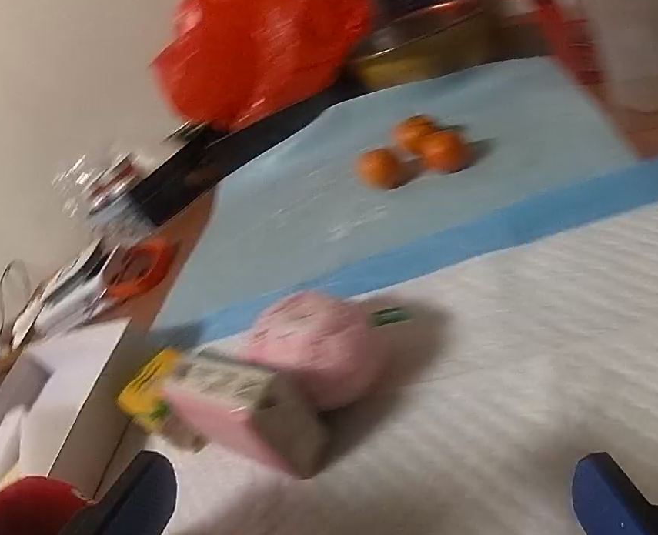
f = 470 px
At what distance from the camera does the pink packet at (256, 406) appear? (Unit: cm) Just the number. 17.5
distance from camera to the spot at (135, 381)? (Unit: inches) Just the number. 11.2
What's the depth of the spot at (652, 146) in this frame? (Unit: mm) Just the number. 241
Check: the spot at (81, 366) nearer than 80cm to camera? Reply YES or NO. YES
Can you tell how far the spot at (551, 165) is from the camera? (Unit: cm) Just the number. 27.9
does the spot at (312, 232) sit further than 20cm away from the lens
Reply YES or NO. YES
